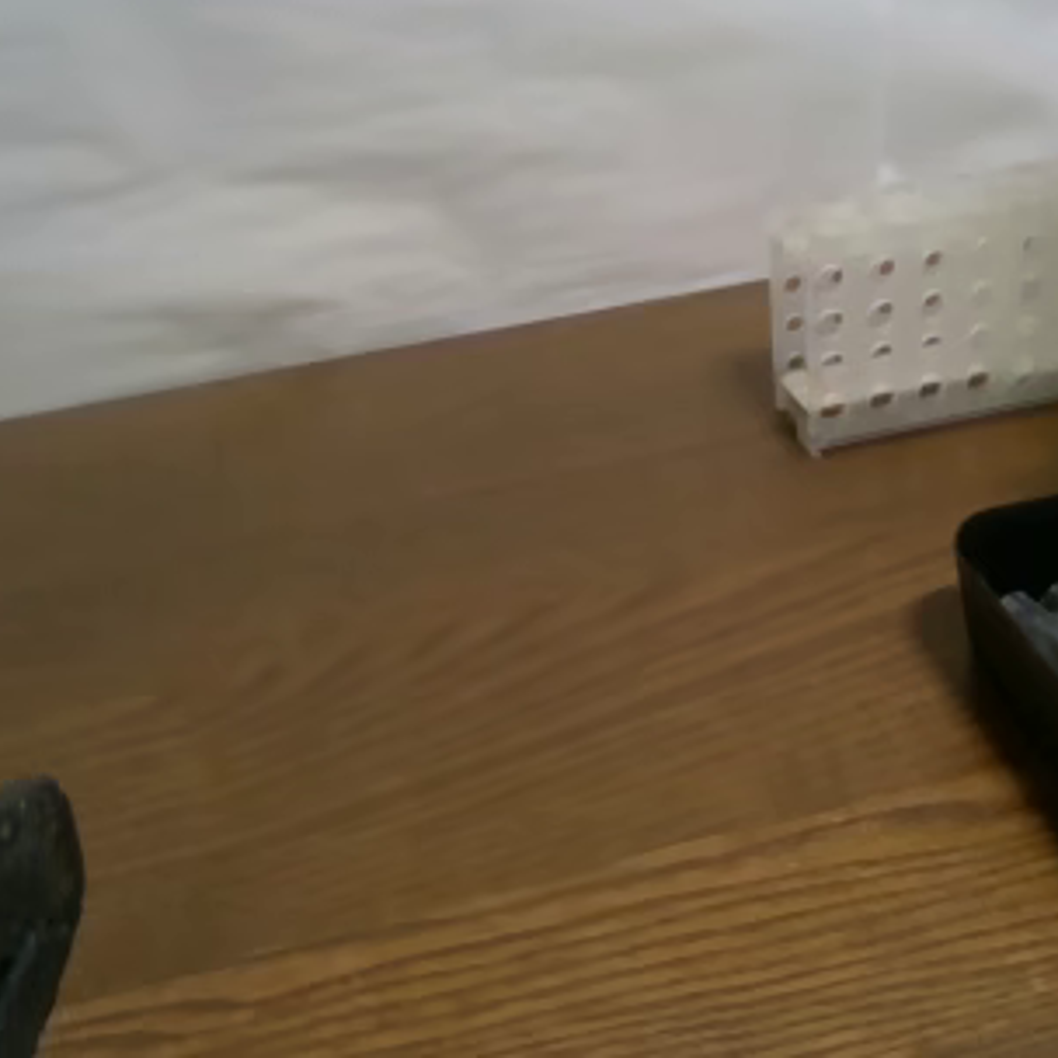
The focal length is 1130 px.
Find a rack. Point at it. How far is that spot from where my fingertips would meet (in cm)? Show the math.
Where the fingertips would meet: pixel (622, 852), depth ≈ 9.6 cm
Rack: pixel (990, 301), depth ≈ 47.7 cm
Forward = object depth - fingertip depth = 47.7 - 9.6 = 38.1 cm
Right of the fingertips ≈ 15.7 cm
Down from the fingertips ≈ -9.2 cm
Straight-line distance = √(forward² + right² + down²) = √(38.1² + 15.7² + (-9.2)²) = 42.2 cm
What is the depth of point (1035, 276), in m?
0.476
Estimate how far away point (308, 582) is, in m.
0.445
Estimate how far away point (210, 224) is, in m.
0.584
